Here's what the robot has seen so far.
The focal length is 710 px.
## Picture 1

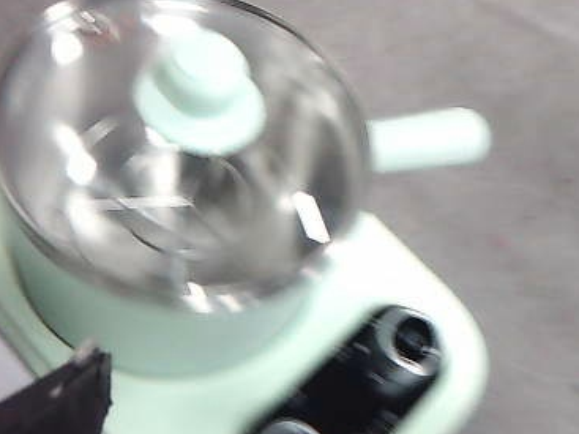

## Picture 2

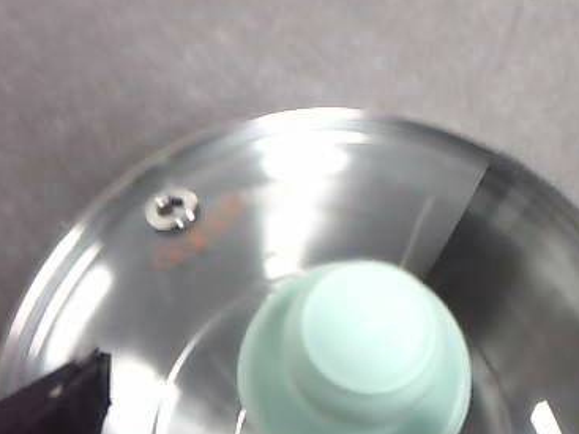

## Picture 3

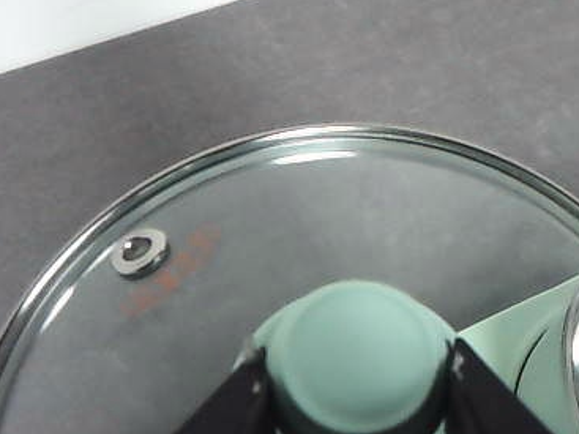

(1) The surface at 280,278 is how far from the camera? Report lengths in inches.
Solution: about 7 in
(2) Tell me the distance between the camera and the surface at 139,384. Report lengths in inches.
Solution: about 7 in
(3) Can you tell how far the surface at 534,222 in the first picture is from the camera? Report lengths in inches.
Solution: about 20 in
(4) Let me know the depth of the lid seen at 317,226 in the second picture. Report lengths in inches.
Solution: about 8 in
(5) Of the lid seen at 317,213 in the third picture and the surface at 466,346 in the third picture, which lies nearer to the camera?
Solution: the surface at 466,346 in the third picture
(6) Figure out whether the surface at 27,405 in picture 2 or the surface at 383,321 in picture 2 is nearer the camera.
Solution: the surface at 27,405 in picture 2
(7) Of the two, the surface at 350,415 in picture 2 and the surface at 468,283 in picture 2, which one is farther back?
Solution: the surface at 468,283 in picture 2
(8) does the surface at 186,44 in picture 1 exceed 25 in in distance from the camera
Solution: nope
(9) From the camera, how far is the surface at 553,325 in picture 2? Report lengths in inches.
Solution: about 8 in
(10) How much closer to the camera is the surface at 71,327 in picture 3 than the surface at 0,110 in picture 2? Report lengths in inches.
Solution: 8 in
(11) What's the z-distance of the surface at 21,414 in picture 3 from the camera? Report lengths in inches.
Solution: about 6 in
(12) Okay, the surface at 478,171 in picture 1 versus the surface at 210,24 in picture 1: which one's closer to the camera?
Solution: the surface at 210,24 in picture 1
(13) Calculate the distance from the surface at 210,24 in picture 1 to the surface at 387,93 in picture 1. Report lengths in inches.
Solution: about 9 in
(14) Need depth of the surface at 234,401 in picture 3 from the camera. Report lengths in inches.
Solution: about 4 in
